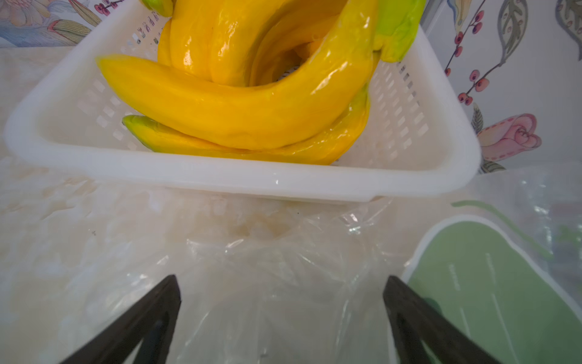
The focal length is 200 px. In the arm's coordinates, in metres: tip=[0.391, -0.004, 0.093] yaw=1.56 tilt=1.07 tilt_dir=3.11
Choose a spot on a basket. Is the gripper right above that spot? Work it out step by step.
Basket: at (415, 154)
Going straight down, the gripper lands at: (282, 304)
Gap right in the image ≈ 0.088 m
Gap up in the image ≈ 0.077 m
Image right, in the arm's axes = (cos(yaw), sin(yaw)) = (cos(1.56), sin(1.56)) = (0.011, 1.000)
Image up, in the arm's axes = (-sin(yaw), cos(yaw)) = (-1.000, 0.011)
Move = gap right * image right + gap up * image up = 0.088 * (0.011, 1.000) + 0.077 * (-1.000, 0.011) = (-0.076, 0.089) m
New position = tip + move = (0.391, -0.004) + (-0.076, 0.089) = (0.315, 0.085) m
Length of the move = sqrt((-0.076)^2 + 0.089^2) = 0.117 m
Lined up (within 0.02 m)? 0.117 >= 0.02, so no
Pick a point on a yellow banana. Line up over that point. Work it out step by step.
Yellow banana: at (330, 143)
Going straight down, the gripper lands at: (282, 304)
Gap right in the image ≈ 0.027 m
Gap up in the image ≈ 0.076 m
Image right, in the arm's axes = (cos(yaw), sin(yaw)) = (cos(1.56), sin(1.56)) = (0.011, 1.000)
Image up, in the arm's axes = (-sin(yaw), cos(yaw)) = (-1.000, 0.011)
Move = gap right * image right + gap up * image up = 0.027 * (0.011, 1.000) + 0.076 * (-1.000, 0.011) = (-0.076, 0.028) m
New position = tip + move = (0.391, -0.004) + (-0.076, 0.028) = (0.315, 0.024) m
Length of the move = sqrt((-0.076)^2 + 0.028^2) = 0.081 m
Lined up before the move (within 0.02 m)? 0.081 >= 0.02, so no
